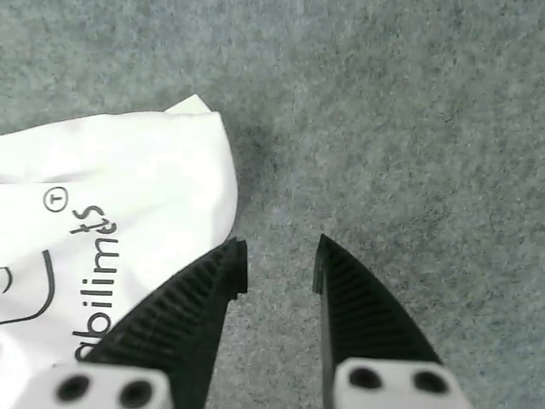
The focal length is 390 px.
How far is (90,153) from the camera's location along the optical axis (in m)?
0.185

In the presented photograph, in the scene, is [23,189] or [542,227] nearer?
[23,189]

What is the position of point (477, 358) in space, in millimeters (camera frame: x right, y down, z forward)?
(127, 96, 234)

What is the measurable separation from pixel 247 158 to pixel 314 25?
0.227 feet

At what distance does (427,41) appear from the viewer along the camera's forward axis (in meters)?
0.183

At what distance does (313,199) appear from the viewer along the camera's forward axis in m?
0.203

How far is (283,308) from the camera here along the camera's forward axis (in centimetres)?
22.1

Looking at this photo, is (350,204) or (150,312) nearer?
(150,312)

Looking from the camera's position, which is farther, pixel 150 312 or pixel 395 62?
pixel 395 62

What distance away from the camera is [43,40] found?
178 mm

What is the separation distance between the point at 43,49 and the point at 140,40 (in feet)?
0.147

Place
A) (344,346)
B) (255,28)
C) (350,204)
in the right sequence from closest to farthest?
(344,346), (255,28), (350,204)

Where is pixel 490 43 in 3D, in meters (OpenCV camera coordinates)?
(0.106, -0.074, 0.184)

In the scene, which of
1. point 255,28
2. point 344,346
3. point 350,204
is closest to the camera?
point 344,346

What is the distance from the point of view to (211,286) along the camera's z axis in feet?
0.352

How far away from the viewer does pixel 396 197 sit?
0.672 ft

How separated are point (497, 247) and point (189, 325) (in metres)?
0.190

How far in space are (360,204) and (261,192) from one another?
53mm

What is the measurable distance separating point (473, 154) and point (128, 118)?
173mm

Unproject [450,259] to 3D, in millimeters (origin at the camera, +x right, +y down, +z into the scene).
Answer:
(101, 34, 216)

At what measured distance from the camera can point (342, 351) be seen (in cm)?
8.3

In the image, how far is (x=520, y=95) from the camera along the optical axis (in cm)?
19.2

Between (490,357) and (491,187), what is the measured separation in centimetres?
10.8
